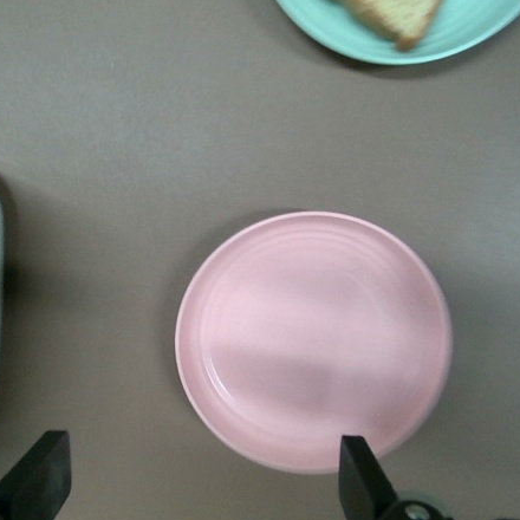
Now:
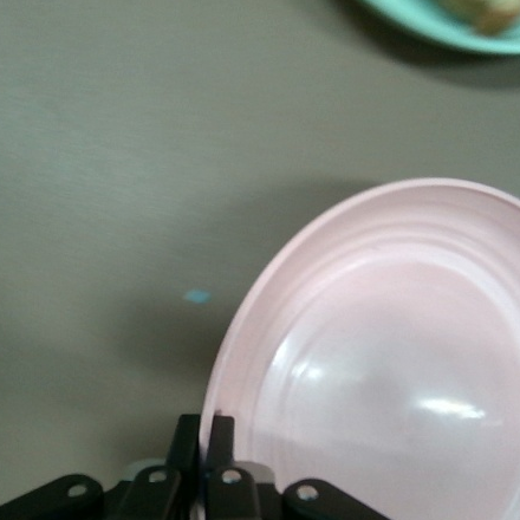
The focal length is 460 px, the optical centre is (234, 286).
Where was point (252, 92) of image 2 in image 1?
[257, 103]
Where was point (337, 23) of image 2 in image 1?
[305, 50]
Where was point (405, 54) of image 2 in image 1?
[351, 63]
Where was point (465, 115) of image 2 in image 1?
[394, 97]
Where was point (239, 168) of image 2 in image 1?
[254, 152]
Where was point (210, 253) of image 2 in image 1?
[243, 206]
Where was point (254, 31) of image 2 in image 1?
[254, 64]
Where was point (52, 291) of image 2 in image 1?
[154, 239]
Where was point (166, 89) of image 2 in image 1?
[204, 109]
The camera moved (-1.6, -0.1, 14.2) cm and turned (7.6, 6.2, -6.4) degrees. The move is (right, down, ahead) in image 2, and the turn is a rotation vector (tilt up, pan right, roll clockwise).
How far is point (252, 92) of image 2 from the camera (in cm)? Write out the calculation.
In image 1: (257, 103)
Lens distortion: small
Without the rotation = (257, 103) rotated by (-7.6, -6.2, 6.4) degrees = (223, 171)
Shift in y = 171 − 92 = 79 px
Pixels from centre = 171 − 286 = -115 px
Depth = (focal length × move down − pixels from centre × move ahead) ÷ shift = (460 × (-0.1) − (-115) × 14.2) ÷ 79 = (-46 − (-1633)) ÷ 79 = 1587 ÷ 79 = 20.1 cm
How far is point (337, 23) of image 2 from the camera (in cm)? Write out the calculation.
In image 1: (305, 50)
Lens distortion: small
Without the rotation = (305, 50) rotated by (-7.6, -6.2, 6.4) degrees = (273, 131)
Shift in y = 131 − 23 = 108 px
Pixels from centre = 131 − 286 = -155 px
Depth = (focal length × move down − pixels from centre × move ahead) ÷ shift = (460 × (-0.1) − (-155) × 14.2) ÷ 108 = (-46 − (-2201)) ÷ 108 = 2155 ÷ 108 = 20.0 cm
